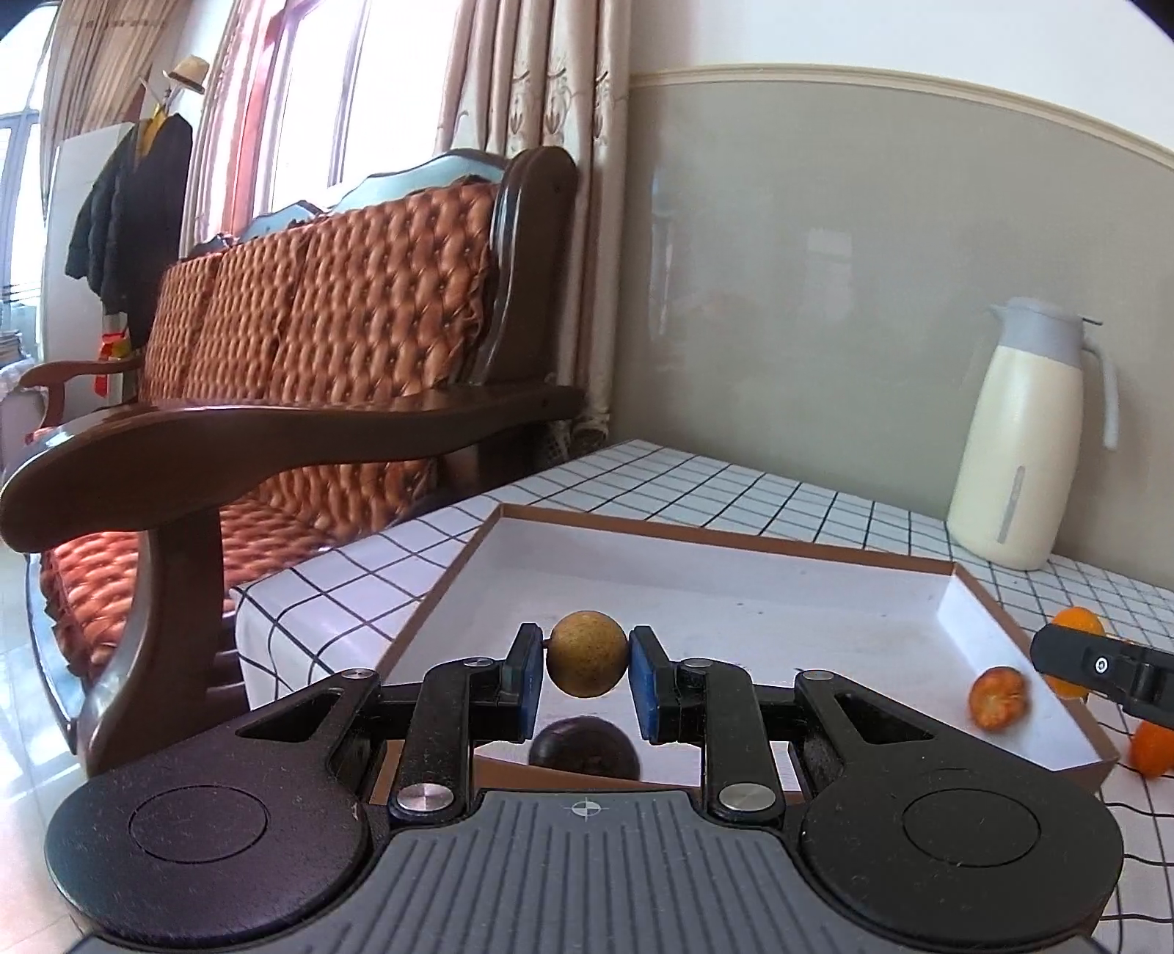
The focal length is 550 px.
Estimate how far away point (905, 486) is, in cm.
60.0
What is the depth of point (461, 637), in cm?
27.8
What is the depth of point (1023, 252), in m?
0.443
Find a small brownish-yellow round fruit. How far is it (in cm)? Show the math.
Location: (588, 643)
Opposite edges: (587, 610), (587, 697)
Apparent size = 697 - 610 = 87 px
True size ≈ 2.3 cm
Depth = focal length · true size / apparent size = 550 · 2.3 / 87 = 14.5 cm
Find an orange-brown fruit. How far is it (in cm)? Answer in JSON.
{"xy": [1000, 690], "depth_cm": 22.1}
